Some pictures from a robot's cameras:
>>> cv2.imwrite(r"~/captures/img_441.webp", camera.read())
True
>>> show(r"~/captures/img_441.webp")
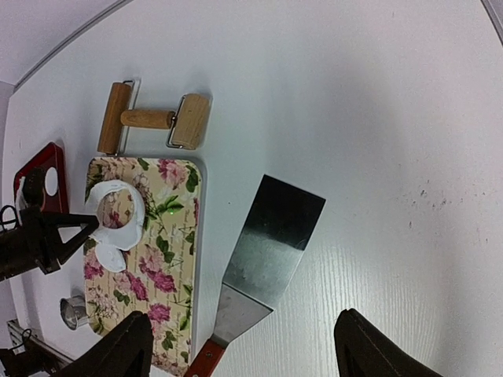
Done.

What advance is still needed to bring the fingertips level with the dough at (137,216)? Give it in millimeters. 225
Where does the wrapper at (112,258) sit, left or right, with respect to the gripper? left
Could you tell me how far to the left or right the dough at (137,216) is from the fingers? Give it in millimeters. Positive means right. -144
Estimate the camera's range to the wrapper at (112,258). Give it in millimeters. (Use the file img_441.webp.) 352
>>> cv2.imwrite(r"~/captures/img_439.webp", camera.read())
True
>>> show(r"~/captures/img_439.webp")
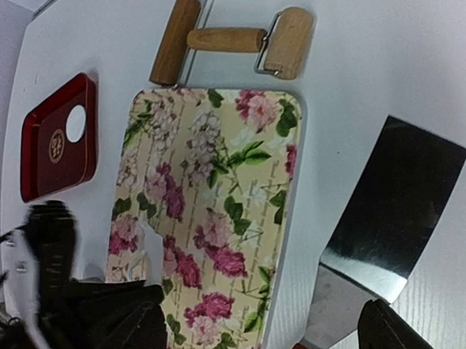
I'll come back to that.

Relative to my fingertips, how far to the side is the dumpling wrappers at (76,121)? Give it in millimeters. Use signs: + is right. -279
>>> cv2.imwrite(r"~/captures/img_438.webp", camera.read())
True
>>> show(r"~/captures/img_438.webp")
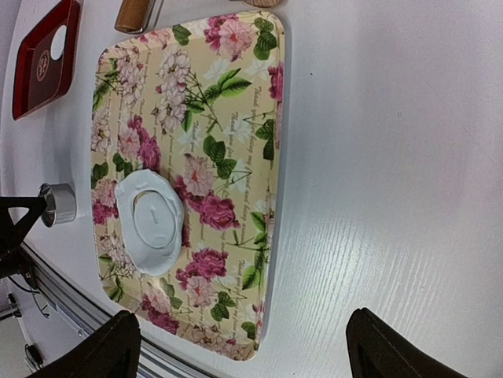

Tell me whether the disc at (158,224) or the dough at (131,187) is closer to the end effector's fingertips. disc
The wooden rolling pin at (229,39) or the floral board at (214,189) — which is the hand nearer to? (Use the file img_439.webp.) floral board
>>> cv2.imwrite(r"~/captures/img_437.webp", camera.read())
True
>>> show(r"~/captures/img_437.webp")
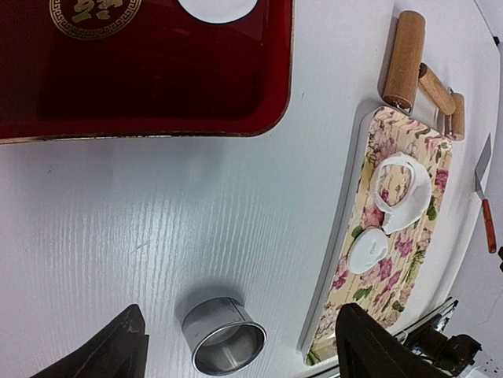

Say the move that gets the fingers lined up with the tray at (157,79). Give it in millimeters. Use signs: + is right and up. [-50, +81]
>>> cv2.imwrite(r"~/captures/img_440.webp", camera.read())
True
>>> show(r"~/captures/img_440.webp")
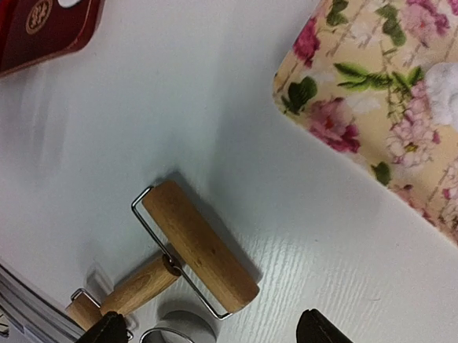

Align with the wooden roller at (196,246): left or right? left
